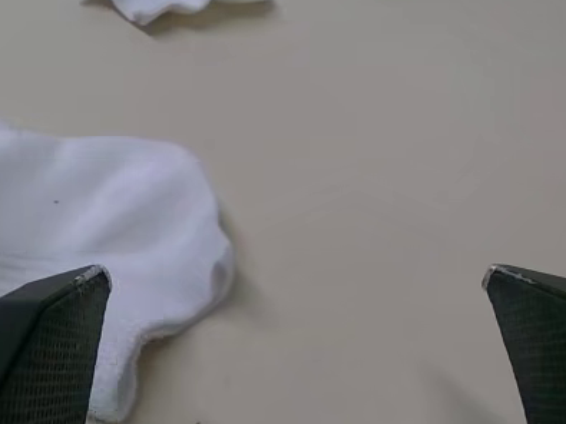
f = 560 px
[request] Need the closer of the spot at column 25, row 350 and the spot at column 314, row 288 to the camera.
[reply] The spot at column 25, row 350 is closer.
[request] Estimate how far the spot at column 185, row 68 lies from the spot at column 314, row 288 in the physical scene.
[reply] About 0.125 meters, straight-line.
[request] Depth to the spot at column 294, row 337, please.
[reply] Depth: 0.154 meters.
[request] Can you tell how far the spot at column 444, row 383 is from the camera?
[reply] Roughly 0.139 meters.
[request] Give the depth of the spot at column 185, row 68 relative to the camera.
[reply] Its depth is about 0.242 meters.
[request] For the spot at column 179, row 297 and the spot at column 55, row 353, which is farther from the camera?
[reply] The spot at column 179, row 297 is the farther one.
